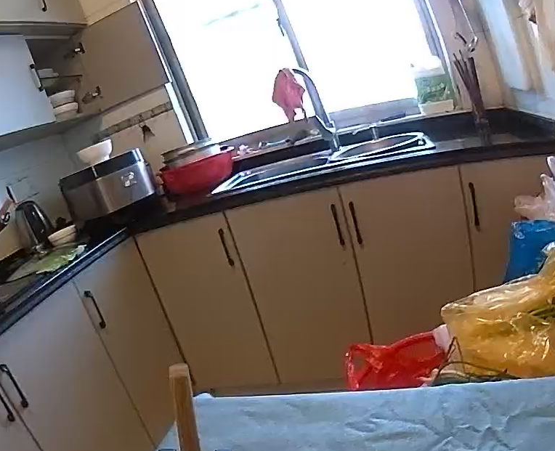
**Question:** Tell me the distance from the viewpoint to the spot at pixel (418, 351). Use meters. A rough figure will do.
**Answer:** About 0.81 meters from the camera.

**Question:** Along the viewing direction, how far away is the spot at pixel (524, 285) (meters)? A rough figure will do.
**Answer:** Approximately 0.67 meters.

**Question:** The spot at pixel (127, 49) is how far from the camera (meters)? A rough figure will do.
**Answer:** Looks like 1.82 meters.

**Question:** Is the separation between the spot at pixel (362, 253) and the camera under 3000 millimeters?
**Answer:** yes

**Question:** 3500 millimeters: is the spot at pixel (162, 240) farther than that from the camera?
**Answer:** no

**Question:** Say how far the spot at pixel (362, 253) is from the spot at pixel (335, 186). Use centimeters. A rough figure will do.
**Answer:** Close to 22 centimeters.

